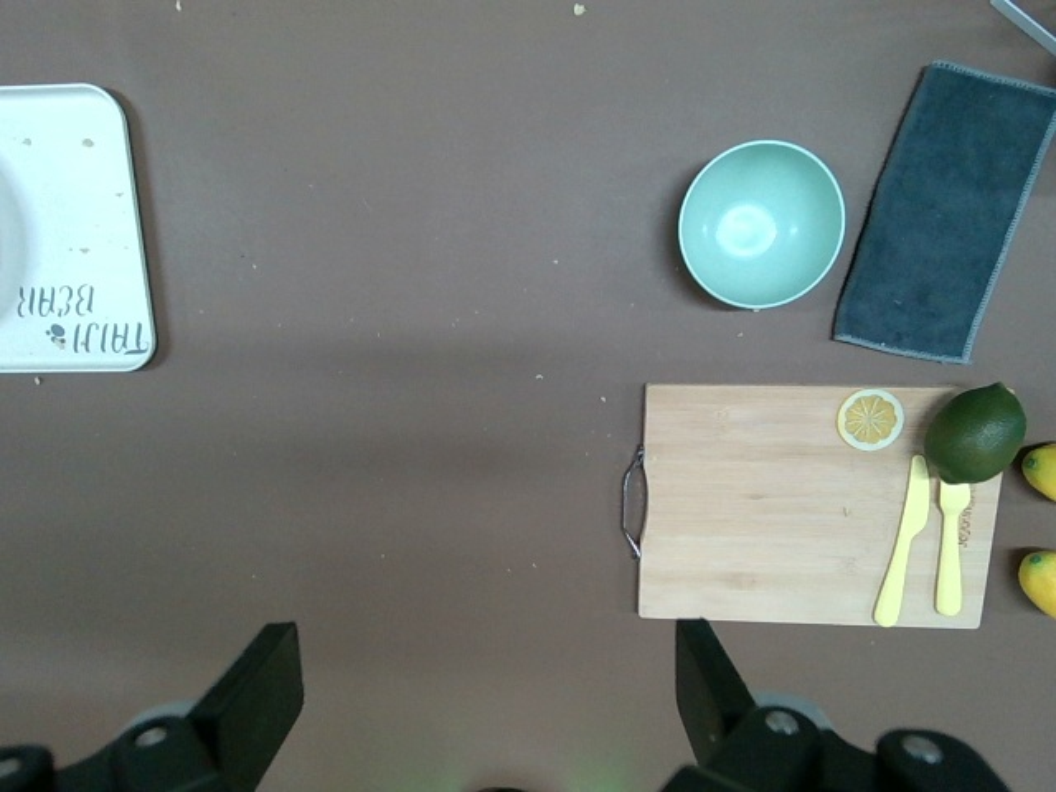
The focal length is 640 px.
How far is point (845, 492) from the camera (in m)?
0.594
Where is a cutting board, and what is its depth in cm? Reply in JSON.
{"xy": [771, 518], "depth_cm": 60.4}
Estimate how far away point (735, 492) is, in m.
0.602
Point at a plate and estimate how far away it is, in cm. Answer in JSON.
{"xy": [75, 289], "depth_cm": 62.2}
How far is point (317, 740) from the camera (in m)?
0.705
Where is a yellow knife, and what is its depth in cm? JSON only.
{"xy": [918, 490], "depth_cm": 58.6}
